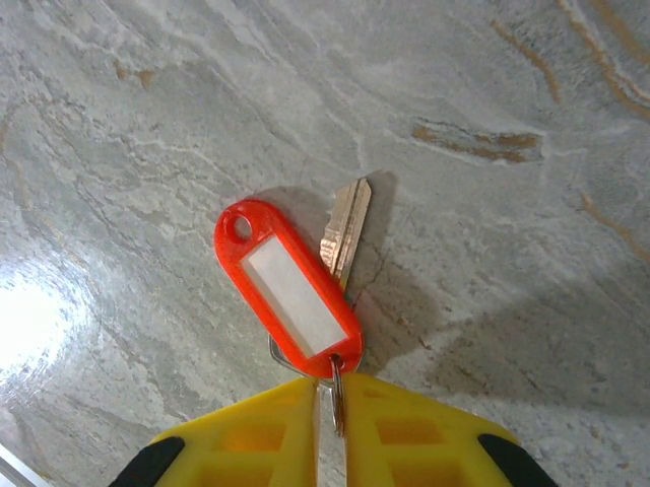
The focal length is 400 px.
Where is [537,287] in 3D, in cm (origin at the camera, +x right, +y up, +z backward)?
(4.3, -0.9, -8.0)

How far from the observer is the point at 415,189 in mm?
82

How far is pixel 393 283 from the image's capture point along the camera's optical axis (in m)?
0.090

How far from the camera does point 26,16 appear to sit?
101 millimetres

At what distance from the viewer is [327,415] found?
10.6 cm

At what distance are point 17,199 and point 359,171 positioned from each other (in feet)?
0.353

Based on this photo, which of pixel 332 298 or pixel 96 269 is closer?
pixel 332 298

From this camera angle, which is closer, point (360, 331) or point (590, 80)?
point (590, 80)

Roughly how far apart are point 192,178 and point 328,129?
3.7 cm

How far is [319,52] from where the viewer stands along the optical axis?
0.081 metres

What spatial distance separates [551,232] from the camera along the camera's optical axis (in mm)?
76

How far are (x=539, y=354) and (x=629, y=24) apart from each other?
6.3cm

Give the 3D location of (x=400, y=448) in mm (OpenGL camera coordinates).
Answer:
(11, -32, -61)

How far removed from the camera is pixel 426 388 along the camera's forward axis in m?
0.094

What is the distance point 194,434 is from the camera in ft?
0.215

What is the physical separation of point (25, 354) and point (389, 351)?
0.436 feet

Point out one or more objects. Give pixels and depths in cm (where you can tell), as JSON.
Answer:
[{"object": "red plastic tag", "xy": [289, 289], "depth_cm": 9.6}, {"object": "thin metal keyring", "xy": [335, 401]}, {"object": "silvery key", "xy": [345, 228], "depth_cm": 8.9}]

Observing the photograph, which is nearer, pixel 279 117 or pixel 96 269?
pixel 279 117
